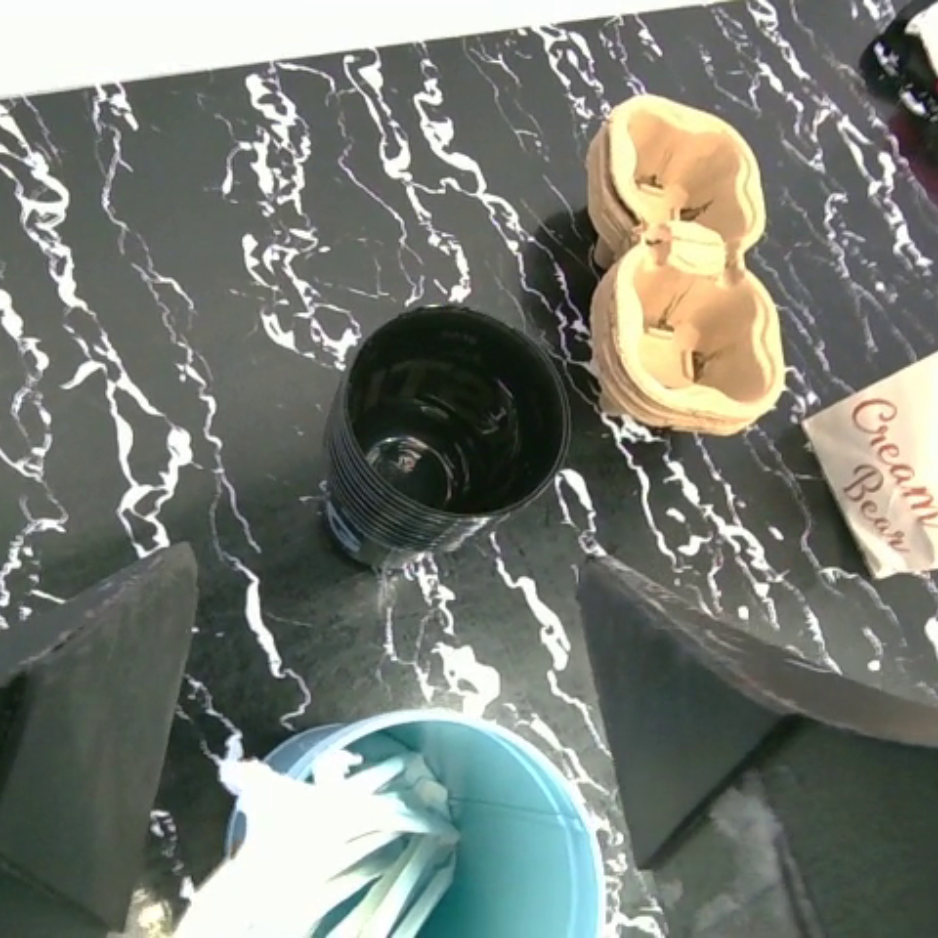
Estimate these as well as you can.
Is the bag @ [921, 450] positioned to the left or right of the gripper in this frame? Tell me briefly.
Right for the bag @ [921, 450].
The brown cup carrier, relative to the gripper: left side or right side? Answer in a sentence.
I'm going with right.
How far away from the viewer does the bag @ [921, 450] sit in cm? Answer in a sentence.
It's about 42.7cm away.
